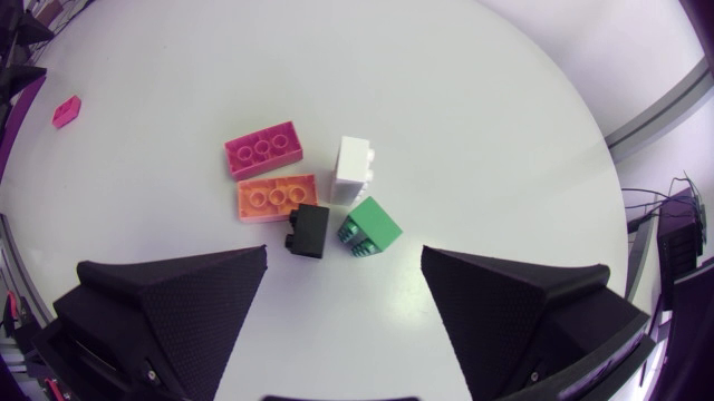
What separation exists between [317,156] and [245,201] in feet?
0.252

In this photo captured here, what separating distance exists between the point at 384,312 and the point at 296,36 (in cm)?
32.7

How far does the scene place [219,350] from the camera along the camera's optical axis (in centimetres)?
6.6

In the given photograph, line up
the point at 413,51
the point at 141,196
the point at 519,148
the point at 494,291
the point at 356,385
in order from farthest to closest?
the point at 413,51
the point at 519,148
the point at 141,196
the point at 356,385
the point at 494,291

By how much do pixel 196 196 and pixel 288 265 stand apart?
0.105 meters

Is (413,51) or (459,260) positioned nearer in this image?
(459,260)

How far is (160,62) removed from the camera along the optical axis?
24.6 cm

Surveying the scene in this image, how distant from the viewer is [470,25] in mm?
355

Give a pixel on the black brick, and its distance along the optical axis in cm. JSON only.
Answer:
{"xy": [309, 230], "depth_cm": 14.7}

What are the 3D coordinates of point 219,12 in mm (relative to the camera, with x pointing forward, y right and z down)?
(288, -200, -273)

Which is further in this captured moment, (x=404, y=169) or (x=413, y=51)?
(x=413, y=51)

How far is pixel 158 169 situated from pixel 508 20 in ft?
2.399

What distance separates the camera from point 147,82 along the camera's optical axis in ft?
0.769

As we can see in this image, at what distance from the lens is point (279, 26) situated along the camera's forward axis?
285 millimetres

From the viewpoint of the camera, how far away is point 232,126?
22.9 cm

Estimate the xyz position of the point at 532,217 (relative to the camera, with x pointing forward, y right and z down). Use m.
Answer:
(0.243, 0.220, 0.036)

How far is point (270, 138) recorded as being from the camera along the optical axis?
216 mm

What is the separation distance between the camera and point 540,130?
29.2 centimetres
